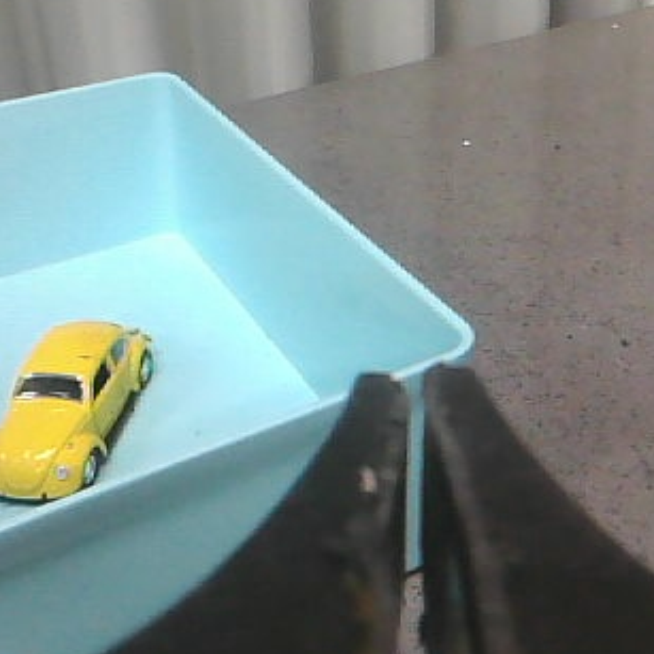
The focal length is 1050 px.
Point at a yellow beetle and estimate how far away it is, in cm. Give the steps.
Pixel: (77, 380)
Edges: (18, 496), (112, 324)
Size in pixels = √((112 - 18)² + (496 - 324)²) = 196 px
True size ≈ 8.3 cm
Distance = focal length × true size / size in pixels = 1050 × 8.3 / 196 = 44.5 cm
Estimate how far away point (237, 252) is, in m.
0.538
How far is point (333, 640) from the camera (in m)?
0.061
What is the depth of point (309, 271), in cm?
46.6
